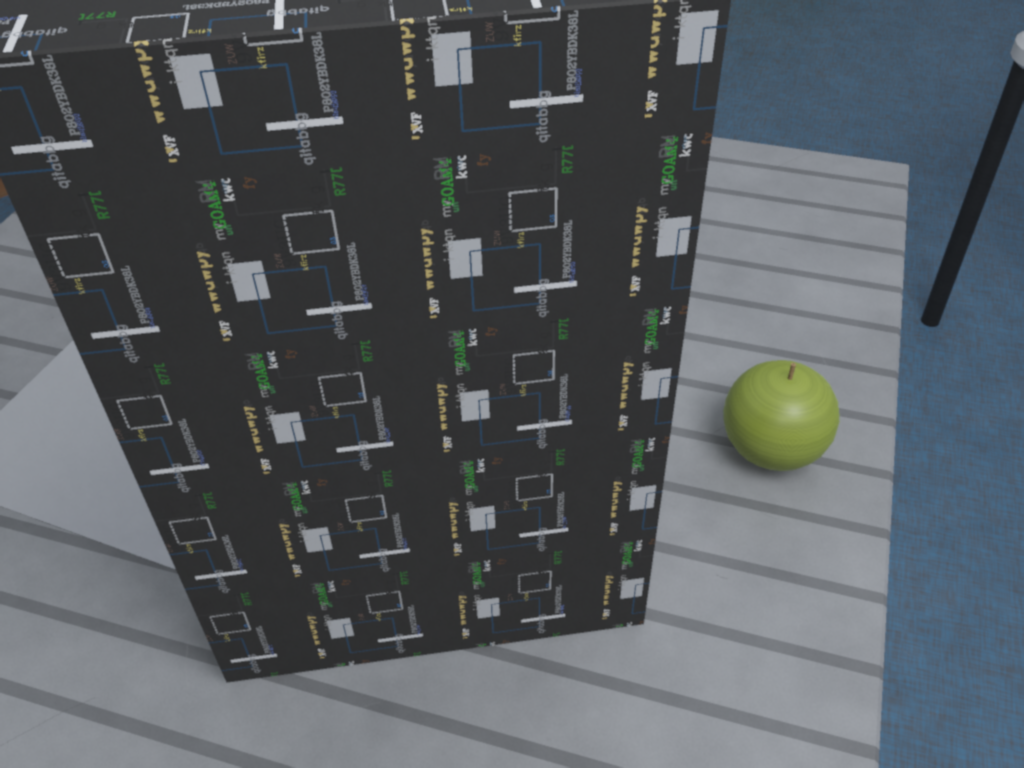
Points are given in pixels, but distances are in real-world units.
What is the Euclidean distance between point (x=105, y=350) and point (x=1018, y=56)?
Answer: 1.256 m
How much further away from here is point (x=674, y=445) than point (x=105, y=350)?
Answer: 0.246 m
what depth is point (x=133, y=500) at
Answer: 0.539 m
